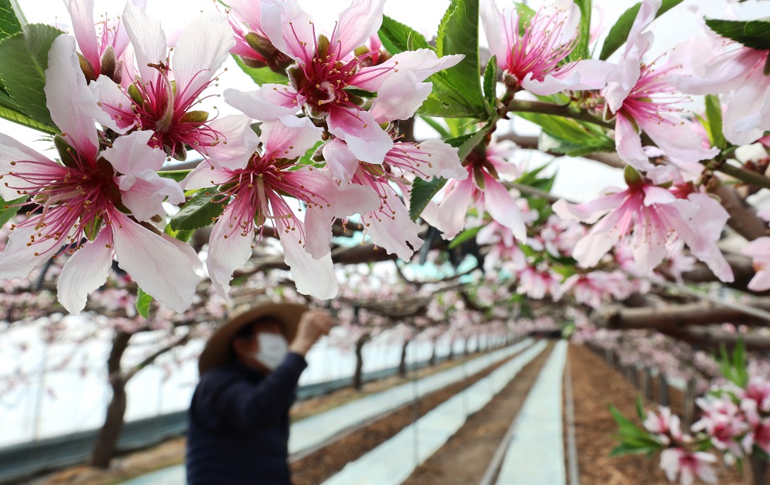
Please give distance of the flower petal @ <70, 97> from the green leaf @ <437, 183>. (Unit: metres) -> roughly 0.073 m
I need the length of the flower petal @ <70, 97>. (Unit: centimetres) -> roughly 2.2 cm
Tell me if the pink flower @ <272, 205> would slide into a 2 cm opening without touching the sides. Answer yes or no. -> no
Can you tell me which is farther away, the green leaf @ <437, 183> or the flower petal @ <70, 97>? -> the green leaf
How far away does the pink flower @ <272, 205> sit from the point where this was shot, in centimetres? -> roughly 13.5 cm
